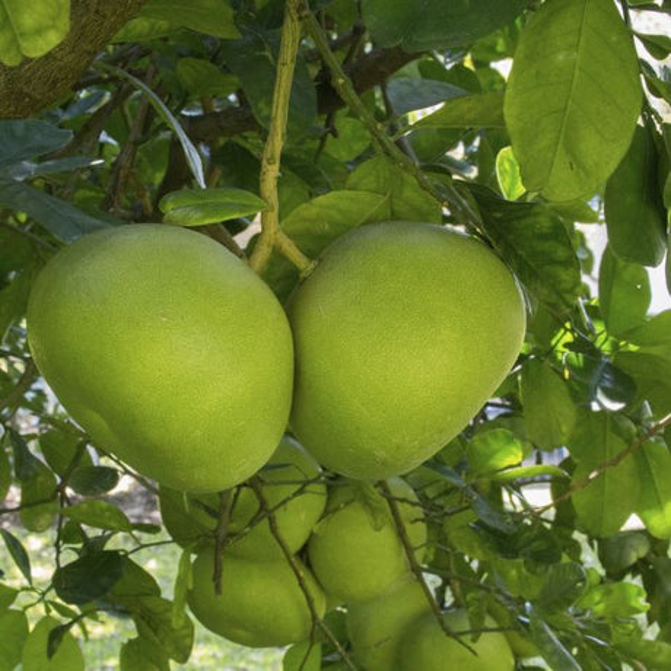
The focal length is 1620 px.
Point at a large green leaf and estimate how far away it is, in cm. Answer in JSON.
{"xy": [533, 247], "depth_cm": 102.0}
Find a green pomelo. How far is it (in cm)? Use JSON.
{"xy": [165, 353], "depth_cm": 90.4}
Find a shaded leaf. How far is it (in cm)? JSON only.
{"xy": [209, 206], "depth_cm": 95.2}
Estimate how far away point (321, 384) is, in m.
0.972
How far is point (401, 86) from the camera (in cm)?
121.5
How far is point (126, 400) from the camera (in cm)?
91.5
